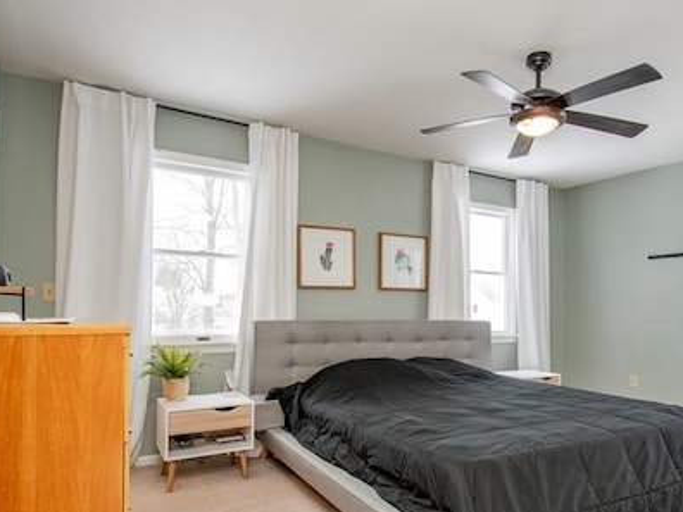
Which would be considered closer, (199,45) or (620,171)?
(199,45)

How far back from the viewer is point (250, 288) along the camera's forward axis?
4007 millimetres

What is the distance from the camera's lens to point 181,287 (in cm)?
396

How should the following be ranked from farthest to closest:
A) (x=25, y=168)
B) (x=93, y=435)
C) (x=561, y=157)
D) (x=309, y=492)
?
(x=561, y=157), (x=25, y=168), (x=309, y=492), (x=93, y=435)

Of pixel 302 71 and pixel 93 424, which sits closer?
pixel 93 424

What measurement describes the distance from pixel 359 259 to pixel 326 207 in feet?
1.83

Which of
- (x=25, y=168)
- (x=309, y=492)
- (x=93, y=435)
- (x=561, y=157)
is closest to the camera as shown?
(x=93, y=435)

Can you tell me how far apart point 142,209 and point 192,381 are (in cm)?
133

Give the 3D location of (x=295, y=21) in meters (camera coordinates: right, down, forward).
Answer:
(-0.22, -1.23, 2.72)

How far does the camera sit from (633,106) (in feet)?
11.2

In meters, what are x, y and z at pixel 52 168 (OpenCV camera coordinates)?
(-1.94, -0.58, 3.63)

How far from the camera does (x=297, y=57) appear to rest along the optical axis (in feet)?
10.2

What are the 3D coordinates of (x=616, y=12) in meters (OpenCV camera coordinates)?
(1.40, -1.23, 2.43)

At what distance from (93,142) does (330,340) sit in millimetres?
2241

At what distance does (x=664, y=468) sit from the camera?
2.16m

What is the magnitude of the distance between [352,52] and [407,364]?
230 centimetres

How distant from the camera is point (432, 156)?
4794mm

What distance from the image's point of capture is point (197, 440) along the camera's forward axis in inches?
138

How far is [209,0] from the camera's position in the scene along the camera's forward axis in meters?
2.60

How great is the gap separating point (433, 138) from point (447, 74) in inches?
46.3

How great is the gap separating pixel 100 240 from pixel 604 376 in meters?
5.09

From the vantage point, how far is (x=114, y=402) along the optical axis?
4.78ft
